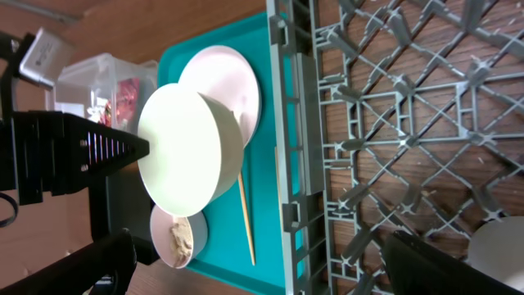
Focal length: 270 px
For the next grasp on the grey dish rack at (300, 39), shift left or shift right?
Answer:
The lateral correction needed for the grey dish rack at (300, 39) is to the right.
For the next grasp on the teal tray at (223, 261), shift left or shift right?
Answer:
The lateral correction needed for the teal tray at (223, 261) is to the left.
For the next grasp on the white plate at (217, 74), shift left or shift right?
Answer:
The lateral correction needed for the white plate at (217, 74) is to the left.
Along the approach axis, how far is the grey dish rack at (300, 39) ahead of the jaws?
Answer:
The approach-axis offset between the TCP and the grey dish rack at (300, 39) is 270 mm.
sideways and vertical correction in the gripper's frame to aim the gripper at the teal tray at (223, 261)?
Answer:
The in-plane displacement from the gripper axis to the teal tray at (223, 261) amounts to 65 mm left and 299 mm down.
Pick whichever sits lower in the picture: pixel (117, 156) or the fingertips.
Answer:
The fingertips are lower in the picture.
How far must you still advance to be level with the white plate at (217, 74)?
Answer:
In the gripper's forward direction, the gap from the tips to the white plate at (217, 74) measures 375 mm.
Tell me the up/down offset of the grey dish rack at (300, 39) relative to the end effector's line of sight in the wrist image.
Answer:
In the gripper frame, the vertical correction needed to align with the grey dish rack at (300, 39) is 56 mm up.
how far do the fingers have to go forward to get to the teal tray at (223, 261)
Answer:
The axial distance from the jaws to the teal tray at (223, 261) is 260 mm.
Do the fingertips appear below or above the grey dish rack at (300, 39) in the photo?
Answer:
In the photo, the fingertips are below the grey dish rack at (300, 39).
